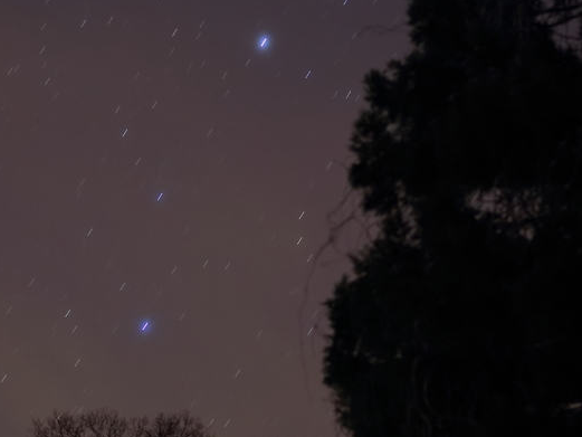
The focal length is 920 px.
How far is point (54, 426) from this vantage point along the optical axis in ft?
122

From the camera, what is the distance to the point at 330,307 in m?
9.44

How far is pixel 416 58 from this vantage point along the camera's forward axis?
9315 millimetres

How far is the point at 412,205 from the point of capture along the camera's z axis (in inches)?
341

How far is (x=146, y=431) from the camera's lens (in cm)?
3707

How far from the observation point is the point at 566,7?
27.6 feet
